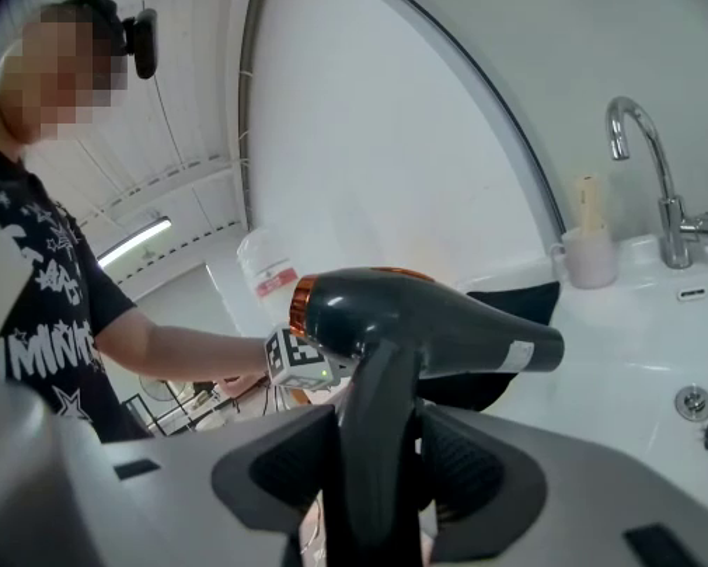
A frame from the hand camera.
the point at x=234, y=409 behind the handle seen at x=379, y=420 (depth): 2.43 m
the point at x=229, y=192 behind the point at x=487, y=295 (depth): 2.29 m
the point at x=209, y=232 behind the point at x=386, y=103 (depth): 2.85 m
